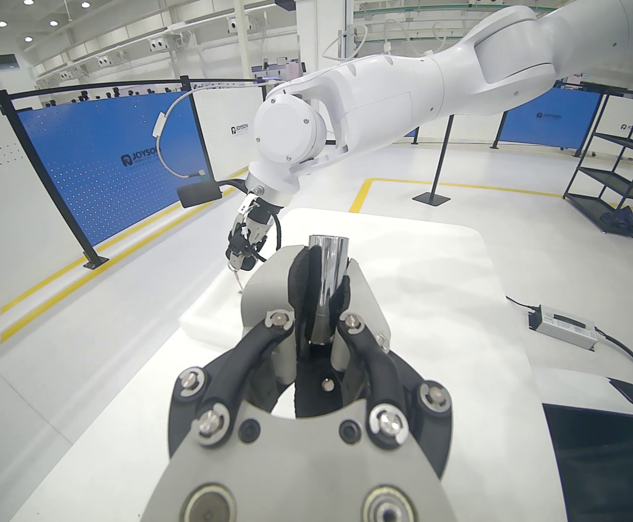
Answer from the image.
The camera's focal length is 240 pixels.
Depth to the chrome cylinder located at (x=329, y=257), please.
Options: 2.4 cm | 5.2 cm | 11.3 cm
11.3 cm

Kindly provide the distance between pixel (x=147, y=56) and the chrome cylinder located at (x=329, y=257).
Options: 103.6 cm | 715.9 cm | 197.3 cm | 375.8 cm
715.9 cm

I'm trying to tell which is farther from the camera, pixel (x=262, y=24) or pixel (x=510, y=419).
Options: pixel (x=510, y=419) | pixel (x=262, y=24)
pixel (x=262, y=24)

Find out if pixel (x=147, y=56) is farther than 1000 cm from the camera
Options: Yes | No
No

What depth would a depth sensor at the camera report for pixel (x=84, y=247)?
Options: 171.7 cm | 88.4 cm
171.7 cm

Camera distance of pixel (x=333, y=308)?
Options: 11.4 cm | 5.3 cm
11.4 cm

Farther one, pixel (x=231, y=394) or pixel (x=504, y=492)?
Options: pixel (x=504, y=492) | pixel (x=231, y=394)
pixel (x=504, y=492)

